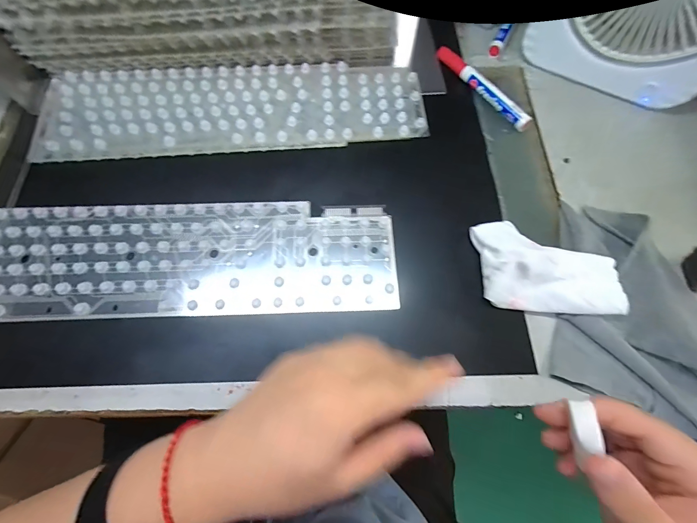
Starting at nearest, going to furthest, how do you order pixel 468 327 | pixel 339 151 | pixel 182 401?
1. pixel 182 401
2. pixel 468 327
3. pixel 339 151

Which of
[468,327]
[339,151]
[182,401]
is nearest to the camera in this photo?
[182,401]

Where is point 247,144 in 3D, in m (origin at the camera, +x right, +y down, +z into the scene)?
(-0.108, -0.125, 0.348)

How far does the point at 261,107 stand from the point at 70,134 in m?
0.20

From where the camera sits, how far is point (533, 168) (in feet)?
1.15

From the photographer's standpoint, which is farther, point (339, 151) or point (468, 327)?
point (339, 151)

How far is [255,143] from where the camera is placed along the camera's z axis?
348mm

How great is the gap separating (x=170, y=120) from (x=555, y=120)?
1.428ft

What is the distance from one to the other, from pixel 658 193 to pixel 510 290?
21.8 cm

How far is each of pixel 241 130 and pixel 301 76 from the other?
10.1cm

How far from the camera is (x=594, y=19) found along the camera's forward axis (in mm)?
341

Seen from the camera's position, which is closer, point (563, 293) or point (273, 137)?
point (563, 293)

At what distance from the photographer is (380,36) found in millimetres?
383

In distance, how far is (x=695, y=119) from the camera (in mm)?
383

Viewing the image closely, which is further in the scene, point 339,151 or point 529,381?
point 339,151

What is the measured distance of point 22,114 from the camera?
0.37 meters

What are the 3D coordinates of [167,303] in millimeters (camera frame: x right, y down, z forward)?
(-159, 37, 286)

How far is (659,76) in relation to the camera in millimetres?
352

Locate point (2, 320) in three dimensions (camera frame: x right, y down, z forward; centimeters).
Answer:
(-30.0, 5.1, 28.1)

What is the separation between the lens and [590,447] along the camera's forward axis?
0.17 metres

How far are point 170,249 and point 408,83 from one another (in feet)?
1.03

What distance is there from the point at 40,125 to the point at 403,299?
433 millimetres

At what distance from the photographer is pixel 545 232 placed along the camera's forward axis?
12.48 inches
